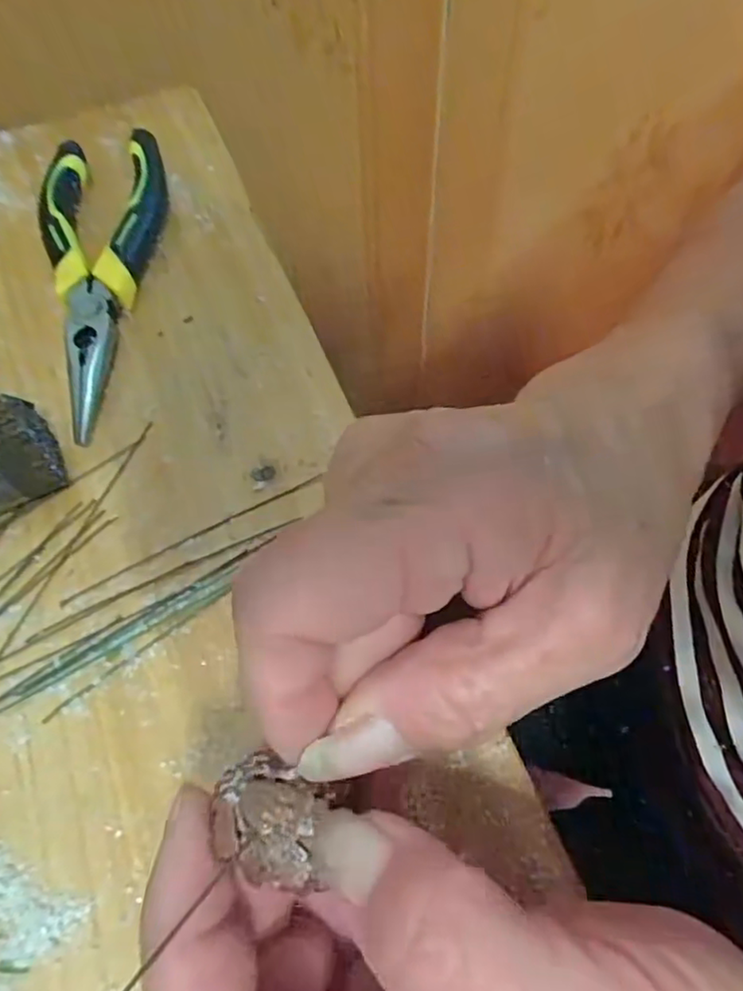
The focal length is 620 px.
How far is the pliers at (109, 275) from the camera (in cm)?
26.5
